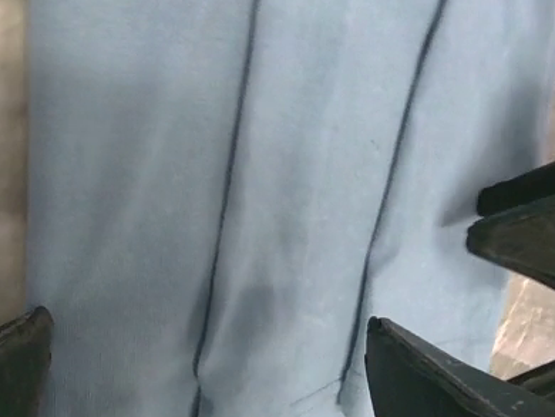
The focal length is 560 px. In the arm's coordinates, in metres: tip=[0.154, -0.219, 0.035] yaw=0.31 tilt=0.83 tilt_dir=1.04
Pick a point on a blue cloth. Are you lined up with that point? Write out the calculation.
Blue cloth: pixel (276, 107)
Going straight down, the gripper lands at: (152, 293)
Gap right in the image ~ 0.046 m
Gap up in the image ~ 0.052 m
Image right, in the arm's axes = (cos(yaw), sin(yaw)) = (cos(0.31), sin(0.31)) = (0.952, 0.305)
Image up, in the arm's axes = (-sin(yaw), cos(yaw)) = (-0.305, 0.952)
Move = gap right * image right + gap up * image up = 0.046 * (0.952, 0.305) + 0.052 * (-0.305, 0.952) = (0.028, 0.064) m
New position = tip + move = (0.154, -0.219) + (0.028, 0.064) = (0.182, -0.155) m
Distance to move = sqrt(0.028**2 + 0.064**2) = 0.070 m
Lined up (within 0.02 m)? 0.070 >= 0.02, so no
